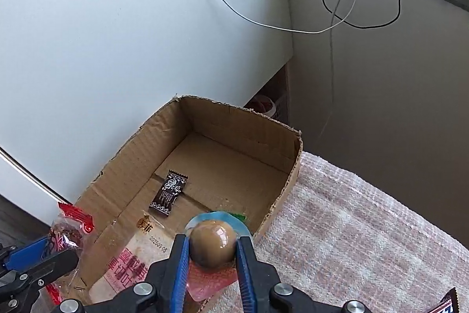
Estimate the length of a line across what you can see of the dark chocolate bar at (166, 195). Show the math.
True span ≈ 4.9 cm
Endpoints: (158, 210), (179, 174)
Apparent span = √((179 - 158)² + (210 - 174)²) = 42 px
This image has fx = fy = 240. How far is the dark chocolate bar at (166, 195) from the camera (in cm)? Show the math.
Depth = focal length · true span / apparent span = 240 · 4.9 / 42 = 28.0 cm
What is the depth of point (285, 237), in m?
0.224
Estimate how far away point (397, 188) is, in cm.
58.1
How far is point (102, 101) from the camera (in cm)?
27.5
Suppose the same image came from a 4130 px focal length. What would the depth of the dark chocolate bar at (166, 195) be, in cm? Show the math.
Depth = focal length · true span / apparent span = 4130 · 4.9 / 42 = 481.8 cm
